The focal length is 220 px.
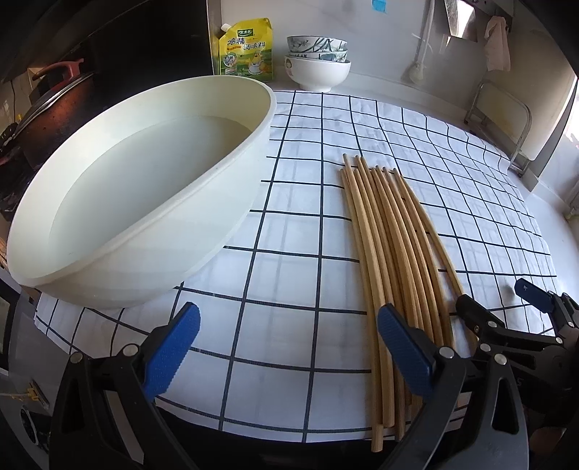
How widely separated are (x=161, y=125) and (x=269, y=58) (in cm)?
32.0

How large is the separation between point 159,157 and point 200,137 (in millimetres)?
50

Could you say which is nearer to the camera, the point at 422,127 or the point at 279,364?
the point at 279,364

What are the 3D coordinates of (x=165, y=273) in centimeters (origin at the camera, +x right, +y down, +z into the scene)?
(-6.8, 1.7, 10.8)

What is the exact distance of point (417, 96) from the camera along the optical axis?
40.0 cm

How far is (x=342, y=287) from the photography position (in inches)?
5.70

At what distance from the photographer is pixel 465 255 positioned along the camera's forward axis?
163mm

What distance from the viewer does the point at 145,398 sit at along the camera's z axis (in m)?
0.042

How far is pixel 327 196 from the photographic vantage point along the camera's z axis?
192mm

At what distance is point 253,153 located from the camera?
11.3cm

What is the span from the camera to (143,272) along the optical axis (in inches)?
3.63

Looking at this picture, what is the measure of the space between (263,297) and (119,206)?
153 millimetres

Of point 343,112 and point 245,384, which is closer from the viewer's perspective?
point 245,384

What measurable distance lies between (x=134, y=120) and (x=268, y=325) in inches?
12.50

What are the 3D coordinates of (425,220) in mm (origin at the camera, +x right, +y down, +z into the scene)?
(129, -21, 181)

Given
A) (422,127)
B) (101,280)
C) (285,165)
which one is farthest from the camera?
(422,127)

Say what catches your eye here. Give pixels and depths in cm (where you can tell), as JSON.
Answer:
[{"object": "large white basin", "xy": [144, 180], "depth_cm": 17.2}, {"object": "yellow-green seasoning pouch", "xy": [245, 49]}]

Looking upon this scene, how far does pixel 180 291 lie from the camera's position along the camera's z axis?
13.8 centimetres
